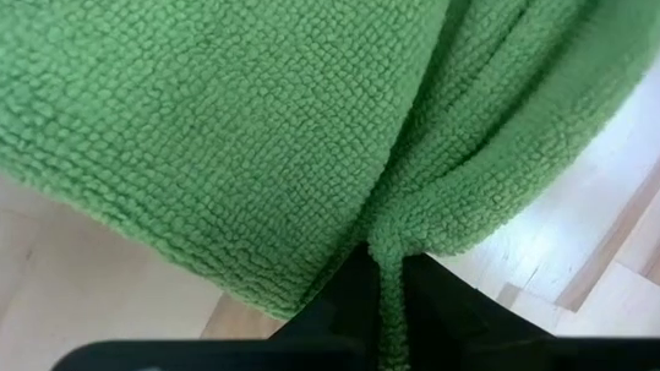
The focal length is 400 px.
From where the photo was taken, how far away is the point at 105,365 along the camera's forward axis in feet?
0.117

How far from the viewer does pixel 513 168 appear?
0.310ft

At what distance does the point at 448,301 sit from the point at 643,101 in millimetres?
121

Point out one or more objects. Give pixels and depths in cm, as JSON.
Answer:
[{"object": "towel", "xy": [382, 229], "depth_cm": 9.6}]

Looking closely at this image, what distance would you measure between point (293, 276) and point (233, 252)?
0.016m

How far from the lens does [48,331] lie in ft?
0.327

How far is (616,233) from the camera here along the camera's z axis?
0.150 metres

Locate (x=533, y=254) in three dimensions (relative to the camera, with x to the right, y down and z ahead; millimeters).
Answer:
(74, 25, 140)

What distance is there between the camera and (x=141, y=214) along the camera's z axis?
0.088m

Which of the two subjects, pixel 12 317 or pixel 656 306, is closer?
pixel 12 317

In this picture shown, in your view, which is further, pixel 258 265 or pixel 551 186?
pixel 551 186

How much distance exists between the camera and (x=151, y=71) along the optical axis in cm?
8.3

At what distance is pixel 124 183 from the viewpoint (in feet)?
0.282

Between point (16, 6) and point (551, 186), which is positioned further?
point (551, 186)

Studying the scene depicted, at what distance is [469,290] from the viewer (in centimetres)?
7.3

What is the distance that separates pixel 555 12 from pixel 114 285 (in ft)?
0.429

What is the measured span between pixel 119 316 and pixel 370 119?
0.082 m

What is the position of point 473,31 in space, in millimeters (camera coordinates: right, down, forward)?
(35, -38, 97)
